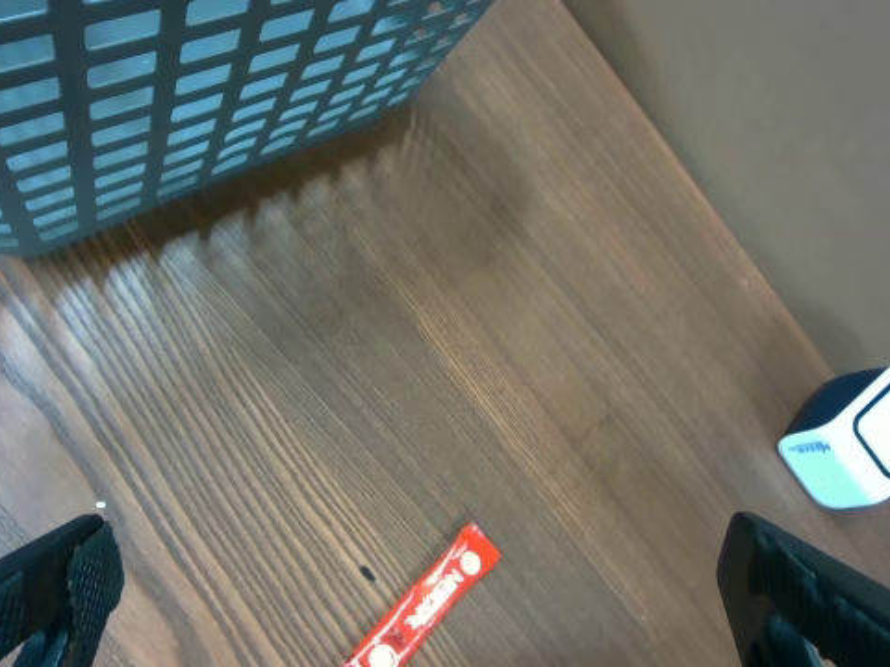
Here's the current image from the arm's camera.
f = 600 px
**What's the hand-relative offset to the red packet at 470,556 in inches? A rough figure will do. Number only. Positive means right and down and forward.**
(1, 10, 9)

